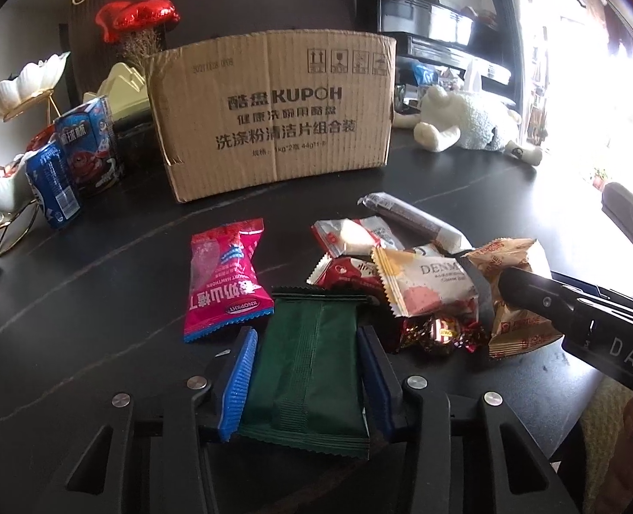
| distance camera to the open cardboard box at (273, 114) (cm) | 20.6 |
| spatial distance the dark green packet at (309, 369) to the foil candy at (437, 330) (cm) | 7.0 |
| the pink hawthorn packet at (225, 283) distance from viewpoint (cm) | 14.2 |
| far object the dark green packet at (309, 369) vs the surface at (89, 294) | surface at (89, 294) |
